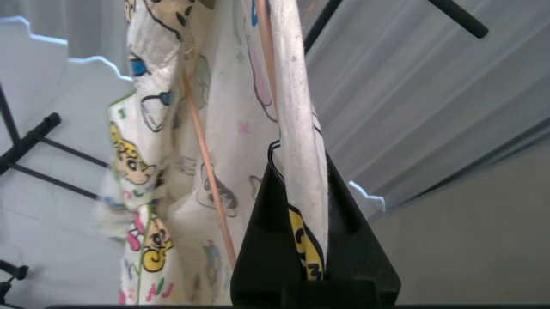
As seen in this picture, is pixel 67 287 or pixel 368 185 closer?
pixel 67 287

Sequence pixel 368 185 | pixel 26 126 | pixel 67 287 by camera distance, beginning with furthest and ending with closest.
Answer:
pixel 368 185 → pixel 26 126 → pixel 67 287

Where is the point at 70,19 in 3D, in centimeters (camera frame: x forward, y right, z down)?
(121.9, -89.5, -60.9)

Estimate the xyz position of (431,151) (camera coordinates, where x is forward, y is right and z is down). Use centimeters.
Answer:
(142.1, 82.6, -2.3)

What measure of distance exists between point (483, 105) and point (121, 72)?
171.5cm

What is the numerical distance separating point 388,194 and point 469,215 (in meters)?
0.55

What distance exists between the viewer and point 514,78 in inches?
43.10

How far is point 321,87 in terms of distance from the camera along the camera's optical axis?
127.7 cm

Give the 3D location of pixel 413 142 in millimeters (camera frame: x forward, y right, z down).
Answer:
(1394, 717, -66)

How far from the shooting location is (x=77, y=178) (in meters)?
1.07

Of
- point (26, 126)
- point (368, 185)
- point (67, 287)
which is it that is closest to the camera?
point (67, 287)

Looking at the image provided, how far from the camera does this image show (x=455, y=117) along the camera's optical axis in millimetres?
1250

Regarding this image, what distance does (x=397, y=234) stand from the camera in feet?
4.84

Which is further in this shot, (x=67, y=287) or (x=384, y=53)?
(x=384, y=53)

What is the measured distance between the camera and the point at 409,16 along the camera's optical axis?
100.1 cm

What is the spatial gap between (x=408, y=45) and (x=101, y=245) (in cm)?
137.1

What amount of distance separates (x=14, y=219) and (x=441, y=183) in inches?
76.68

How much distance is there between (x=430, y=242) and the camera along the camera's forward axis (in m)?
1.30

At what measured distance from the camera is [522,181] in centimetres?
110.6

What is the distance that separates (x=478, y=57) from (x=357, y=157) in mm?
698

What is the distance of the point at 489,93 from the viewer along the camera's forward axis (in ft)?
3.76

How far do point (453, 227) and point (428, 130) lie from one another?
456mm

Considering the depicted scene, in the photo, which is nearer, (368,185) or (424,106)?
(424,106)
